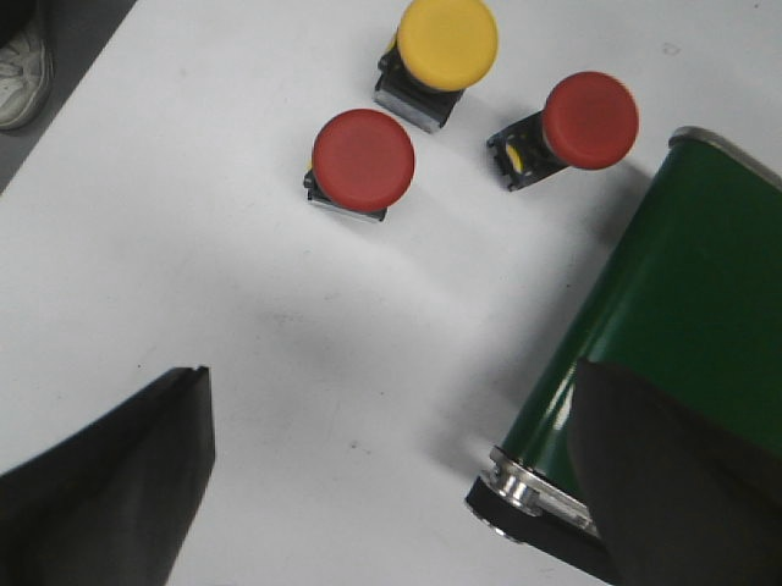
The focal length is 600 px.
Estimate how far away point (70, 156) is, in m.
0.28
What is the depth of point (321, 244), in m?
0.29
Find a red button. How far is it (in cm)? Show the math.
Location: (362, 151)
Opposite edges: (363, 109), (363, 210)
Size in the image = 210 - 109 = 101 px
Actual size: about 3.7 cm
Depth = focal length * actual size / size in the image = 600 * 3.7 / 101 = 22.0 cm
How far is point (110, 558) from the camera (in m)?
0.07
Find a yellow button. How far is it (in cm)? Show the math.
Location: (446, 37)
Opposite edges: (398, 45), (496, 45)
Size in the image = 496 - 398 = 98 px
Actual size: about 3.7 cm
Depth = focal length * actual size / size in the image = 600 * 3.7 / 98 = 22.7 cm
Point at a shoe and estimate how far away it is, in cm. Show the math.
Location: (26, 57)
Opposite edges: (26, 26), (26, 122)
Size in the image = 122 - 26 = 96 px
Actual size: about 14.5 cm
Depth = focal length * actual size / size in the image = 600 * 14.5 / 96 = 90.6 cm
